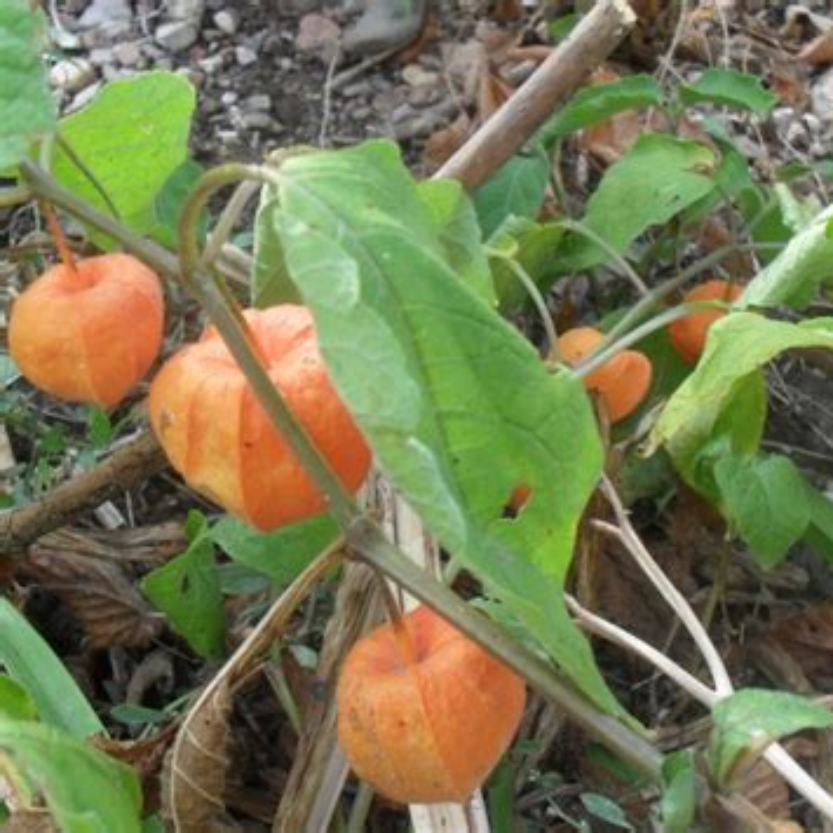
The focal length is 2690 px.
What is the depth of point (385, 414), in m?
0.460
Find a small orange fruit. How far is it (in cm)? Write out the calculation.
Position in the image: (242, 428)
Endpoints: (188, 346), (322, 510)
Size in the image = √((322 - 188)² + (510 - 346)²) = 212 px
Real size ≈ 4.3 cm
Distance = focal length × real size / size in the image = 2690 × 4.3 / 212 = 54.6 cm
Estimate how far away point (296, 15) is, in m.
1.070
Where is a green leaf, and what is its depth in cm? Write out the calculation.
Position in the image: (447, 390)
Endpoints: (306, 156), (615, 709)
Size in the image = √((615 - 306)² + (709 - 156)²) = 633 px
Real size ≈ 11.9 cm
Distance = focal length × real size / size in the image = 2690 × 11.9 / 633 = 50.6 cm
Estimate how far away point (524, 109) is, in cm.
83.9
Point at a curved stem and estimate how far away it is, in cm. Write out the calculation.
Position in the image: (346, 510)
Endpoints: (31, 163), (655, 777)
Size in the image = √((655 - 31)² + (777 - 163)²) = 875 px
Real size ≈ 18.5 cm
Distance = focal length × real size / size in the image = 2690 × 18.5 / 875 = 56.9 cm
